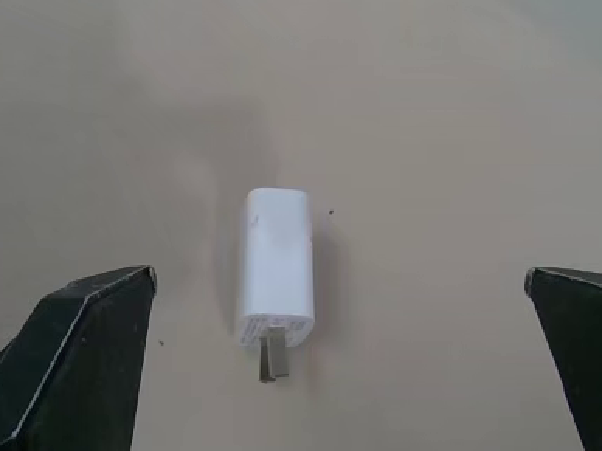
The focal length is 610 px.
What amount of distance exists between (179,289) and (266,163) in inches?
2.55

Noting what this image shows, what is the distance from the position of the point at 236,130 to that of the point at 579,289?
186 millimetres

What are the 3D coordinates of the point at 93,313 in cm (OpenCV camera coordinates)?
(-2.6, 1.1, 7.5)

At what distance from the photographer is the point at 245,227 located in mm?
207

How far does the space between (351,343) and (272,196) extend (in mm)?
60

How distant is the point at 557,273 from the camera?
97 mm

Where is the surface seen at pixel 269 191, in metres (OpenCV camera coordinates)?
(-0.011, -0.012, 0.210)

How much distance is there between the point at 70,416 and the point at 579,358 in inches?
2.74

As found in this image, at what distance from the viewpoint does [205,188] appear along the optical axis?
24.1cm

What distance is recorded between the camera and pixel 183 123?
0.825 feet

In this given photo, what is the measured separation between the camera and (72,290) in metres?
0.080

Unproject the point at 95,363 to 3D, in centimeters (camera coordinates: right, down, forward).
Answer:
(-2.5, 1.7, 7.4)

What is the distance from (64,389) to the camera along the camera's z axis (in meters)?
0.066

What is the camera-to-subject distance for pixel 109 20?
0.872ft

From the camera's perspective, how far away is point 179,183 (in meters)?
0.239

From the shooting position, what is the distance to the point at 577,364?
8.9 cm
